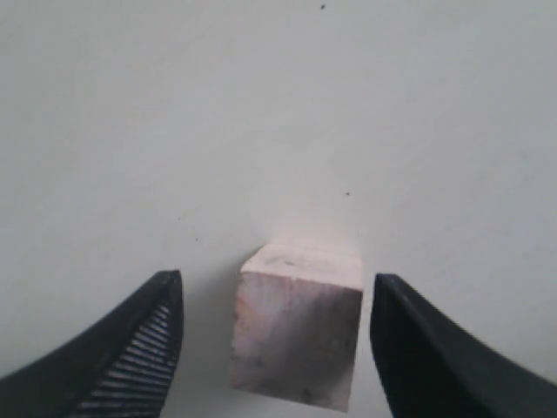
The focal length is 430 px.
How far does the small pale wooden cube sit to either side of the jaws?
right: 0.5 cm
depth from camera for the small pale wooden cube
12.3 cm
